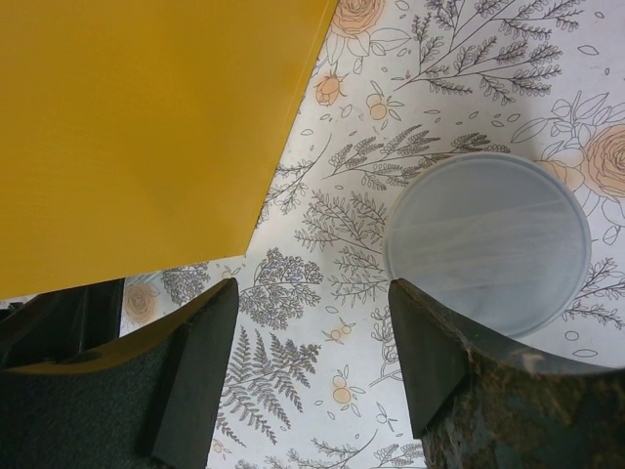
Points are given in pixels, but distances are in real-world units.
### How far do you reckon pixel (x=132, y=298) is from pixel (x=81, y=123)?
approximately 9.3 in

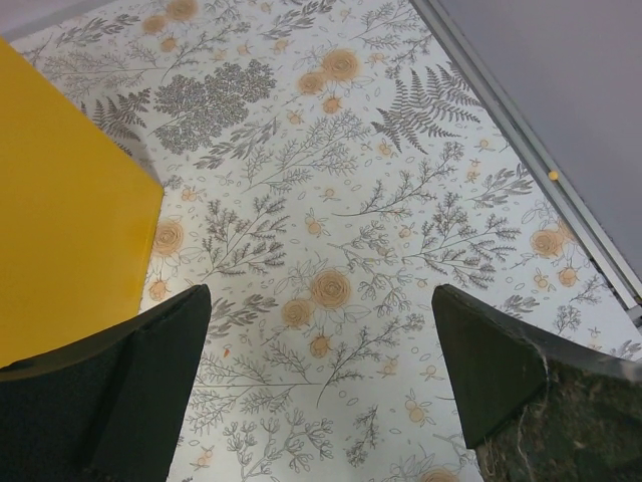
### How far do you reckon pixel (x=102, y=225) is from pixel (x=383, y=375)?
approximately 11.0 in

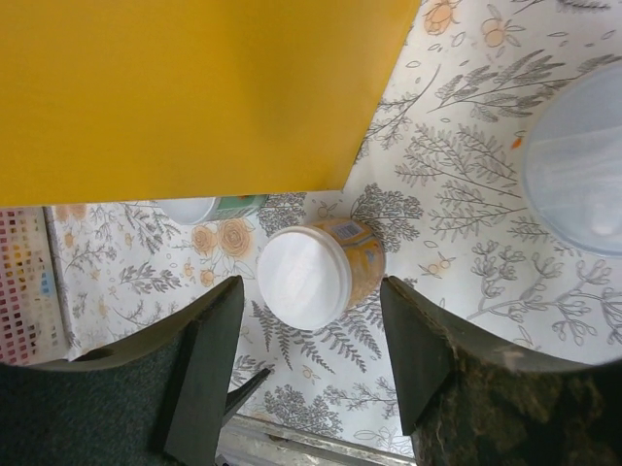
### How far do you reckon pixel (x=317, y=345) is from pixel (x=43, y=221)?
approximately 17.0 in

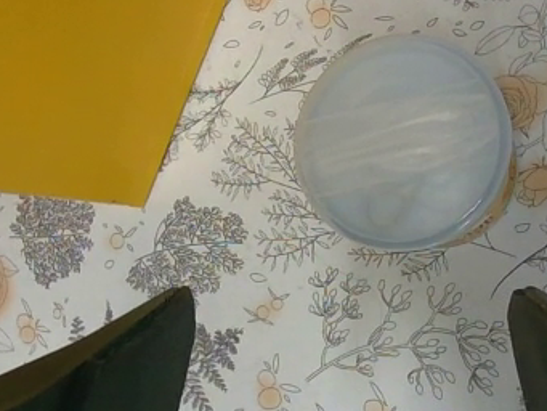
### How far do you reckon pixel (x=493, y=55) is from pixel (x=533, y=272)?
approximately 4.0 in

